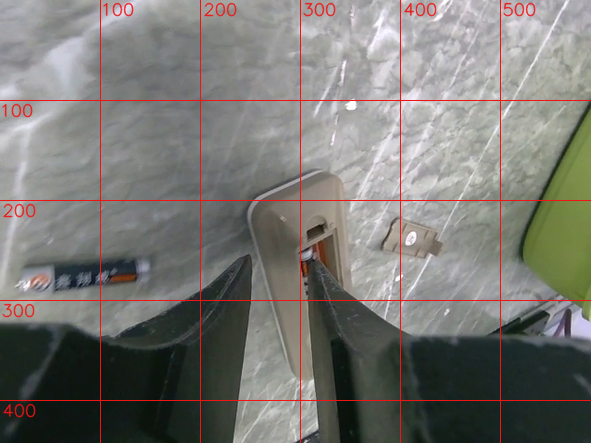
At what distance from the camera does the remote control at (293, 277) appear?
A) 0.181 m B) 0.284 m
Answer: A) 0.181 m
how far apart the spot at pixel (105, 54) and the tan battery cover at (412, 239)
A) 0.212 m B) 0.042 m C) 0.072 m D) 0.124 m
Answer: A) 0.212 m
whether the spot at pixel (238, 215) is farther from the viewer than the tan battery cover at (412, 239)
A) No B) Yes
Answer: A) No
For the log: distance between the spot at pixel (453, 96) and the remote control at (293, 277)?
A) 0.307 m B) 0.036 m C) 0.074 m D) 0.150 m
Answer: D) 0.150 m
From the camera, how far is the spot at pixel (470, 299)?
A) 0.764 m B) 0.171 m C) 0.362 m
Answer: C) 0.362 m
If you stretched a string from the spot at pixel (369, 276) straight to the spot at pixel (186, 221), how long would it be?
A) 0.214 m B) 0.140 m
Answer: B) 0.140 m
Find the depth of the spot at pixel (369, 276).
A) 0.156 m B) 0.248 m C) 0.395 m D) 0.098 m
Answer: B) 0.248 m
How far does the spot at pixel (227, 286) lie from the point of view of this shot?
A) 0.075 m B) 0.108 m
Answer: B) 0.108 m
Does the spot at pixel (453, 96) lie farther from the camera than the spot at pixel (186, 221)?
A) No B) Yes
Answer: B) Yes
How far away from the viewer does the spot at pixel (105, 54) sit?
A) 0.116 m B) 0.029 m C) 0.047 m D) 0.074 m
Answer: A) 0.116 m
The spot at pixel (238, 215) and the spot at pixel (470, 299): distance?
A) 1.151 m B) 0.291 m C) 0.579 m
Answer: B) 0.291 m
